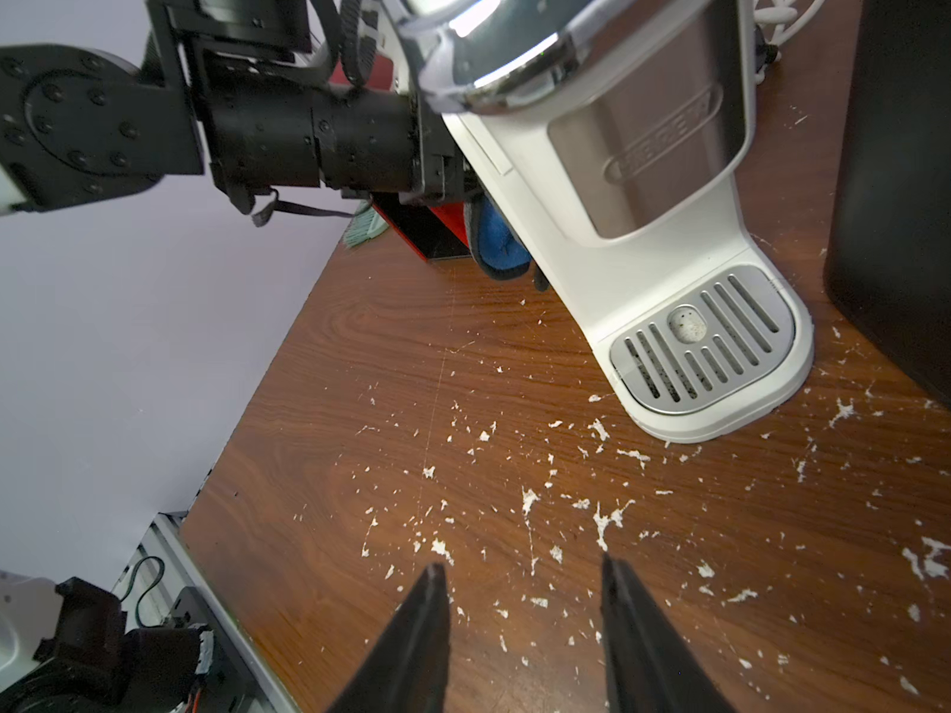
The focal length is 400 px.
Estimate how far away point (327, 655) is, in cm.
32.7
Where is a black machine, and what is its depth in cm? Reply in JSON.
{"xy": [946, 243], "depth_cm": 14.7}
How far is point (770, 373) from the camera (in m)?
0.218
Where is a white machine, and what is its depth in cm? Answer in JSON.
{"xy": [589, 100], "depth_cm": 12.6}
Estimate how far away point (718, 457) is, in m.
0.232
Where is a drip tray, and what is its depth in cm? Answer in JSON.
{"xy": [716, 340], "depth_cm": 23.9}
